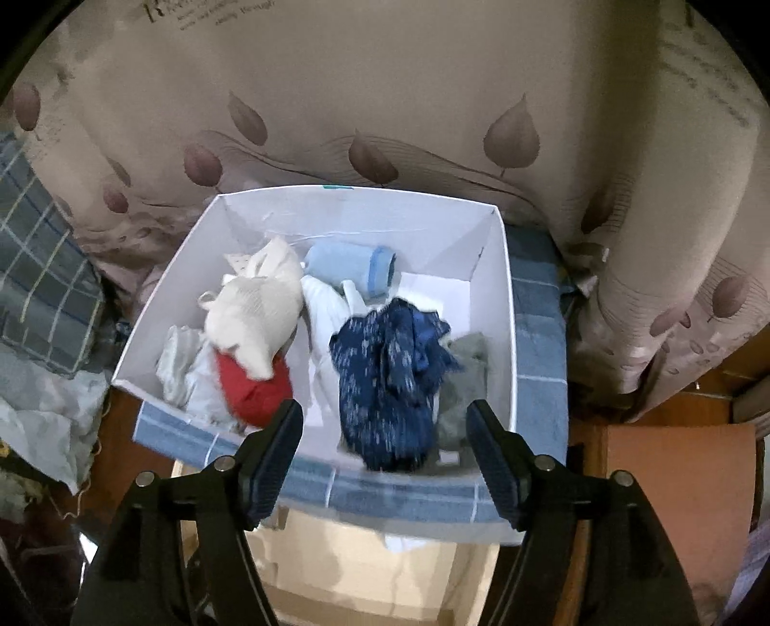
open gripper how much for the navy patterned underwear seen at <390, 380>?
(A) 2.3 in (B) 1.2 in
A

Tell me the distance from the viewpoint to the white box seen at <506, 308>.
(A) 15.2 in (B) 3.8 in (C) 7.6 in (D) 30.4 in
C

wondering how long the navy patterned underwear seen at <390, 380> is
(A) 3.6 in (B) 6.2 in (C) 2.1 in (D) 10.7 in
A

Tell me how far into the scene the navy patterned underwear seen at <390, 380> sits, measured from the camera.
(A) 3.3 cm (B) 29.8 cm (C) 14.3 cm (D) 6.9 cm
C

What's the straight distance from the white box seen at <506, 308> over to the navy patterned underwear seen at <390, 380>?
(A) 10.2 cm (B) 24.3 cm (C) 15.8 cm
A

